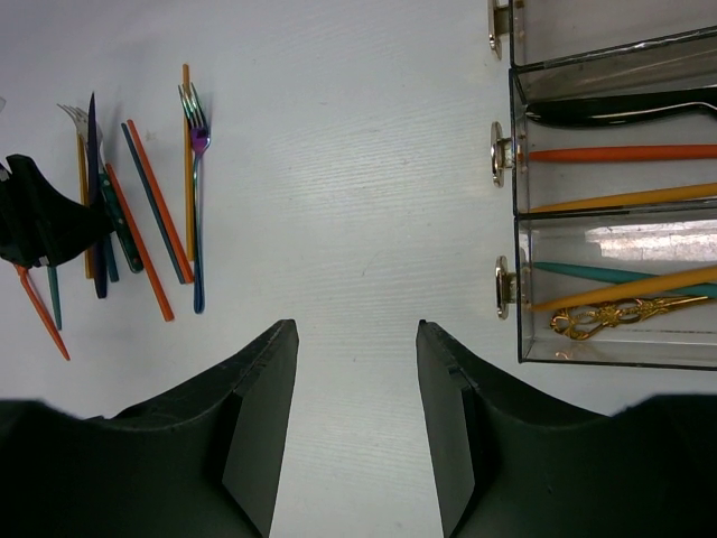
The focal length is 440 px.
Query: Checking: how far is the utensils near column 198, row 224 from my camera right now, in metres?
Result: 0.42m or so.
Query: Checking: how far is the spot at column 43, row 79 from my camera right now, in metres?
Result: 0.52m or so.
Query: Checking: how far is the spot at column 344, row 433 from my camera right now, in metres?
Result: 0.35m or so.
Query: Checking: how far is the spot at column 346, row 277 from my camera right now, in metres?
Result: 0.35m or so.
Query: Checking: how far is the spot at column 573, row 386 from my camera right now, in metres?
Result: 0.28m or so.
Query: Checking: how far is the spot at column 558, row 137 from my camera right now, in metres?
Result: 0.28m or so.
